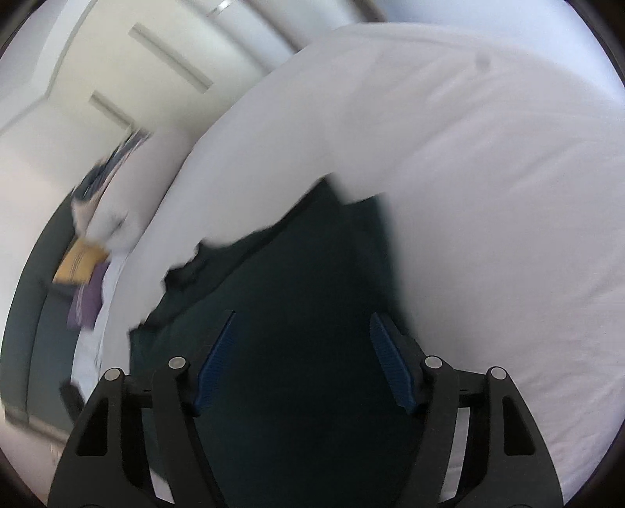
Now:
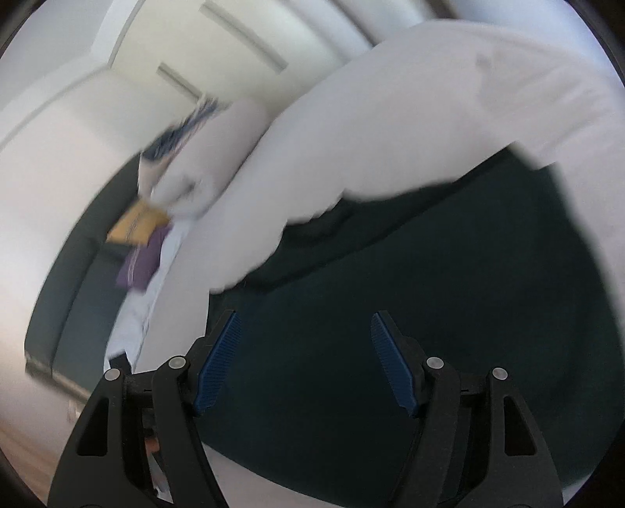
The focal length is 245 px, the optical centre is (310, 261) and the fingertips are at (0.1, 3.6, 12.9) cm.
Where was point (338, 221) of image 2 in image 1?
[200, 265]
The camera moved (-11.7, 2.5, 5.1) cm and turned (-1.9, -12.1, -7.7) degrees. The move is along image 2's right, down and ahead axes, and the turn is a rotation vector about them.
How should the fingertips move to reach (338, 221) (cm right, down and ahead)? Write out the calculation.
In image 1: (200, 265)
Lens distortion: too large to triangulate
Depth: about 33.1 cm
Right of the camera = (x - centre x) * depth / focal length = (338 - 310) * 33.1 / 245 = 3.8 cm
Down from the camera = (y - centre y) * depth / focal length = (221 - 261) * 33.1 / 245 = -5.4 cm
From the fingertips = (right, down, depth) - fingertips = (3.8, -5.4, 33.1) - (0.1, 3.6, 12.9) = (3.7, -9.0, 20.2) cm
Is that point where the fingertips would close? no
